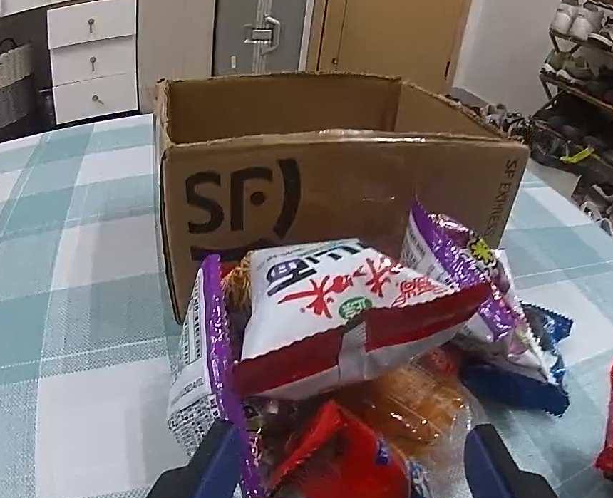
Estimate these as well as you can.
Question: Is the separation between the open cardboard box located at (323,174) and the camera under 50 centimeters?
Answer: yes

Question: What's the distance from my viewpoint to the checked tabletop located at (8,311)?
Answer: Depth: 29.8 centimeters.

